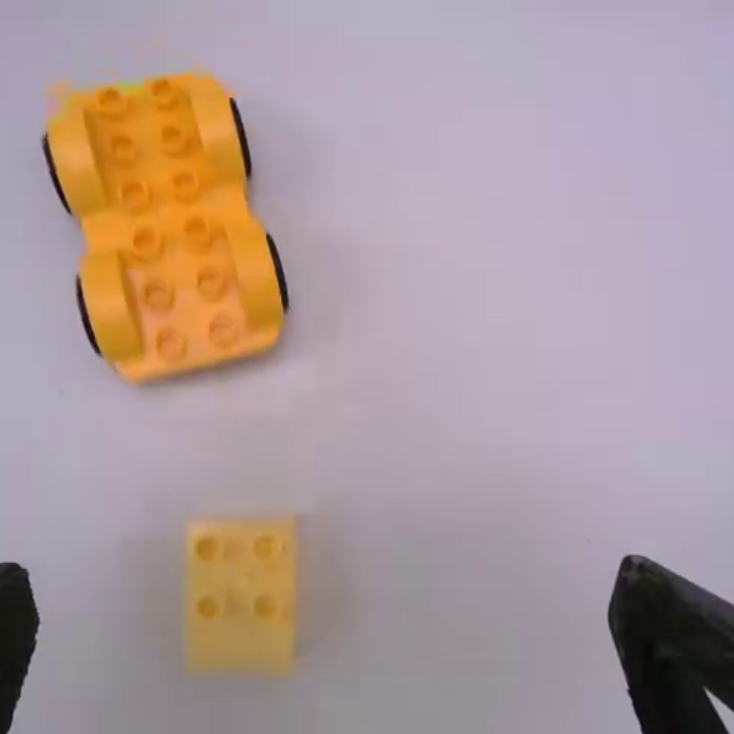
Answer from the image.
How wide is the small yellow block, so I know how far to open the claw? Approx. 0.030 m.
